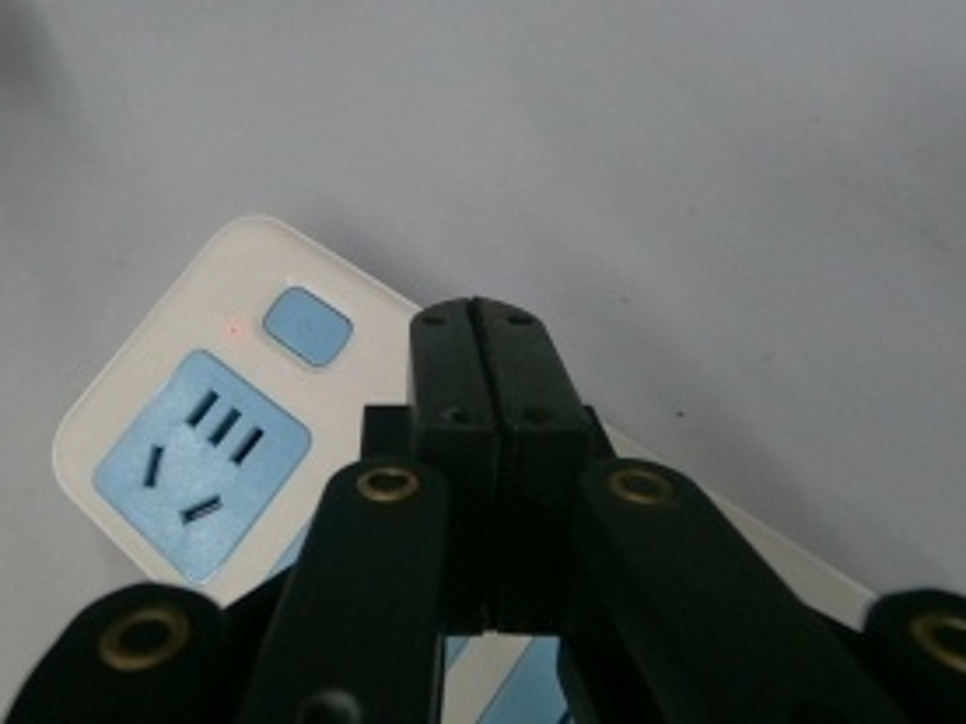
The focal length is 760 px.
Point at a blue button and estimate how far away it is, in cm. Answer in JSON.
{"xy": [306, 323], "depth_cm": 15.2}
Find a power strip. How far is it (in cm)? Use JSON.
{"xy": [208, 435], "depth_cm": 14.7}
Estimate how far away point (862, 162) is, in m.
0.17
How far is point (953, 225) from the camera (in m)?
0.16
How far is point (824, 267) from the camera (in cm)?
16.1
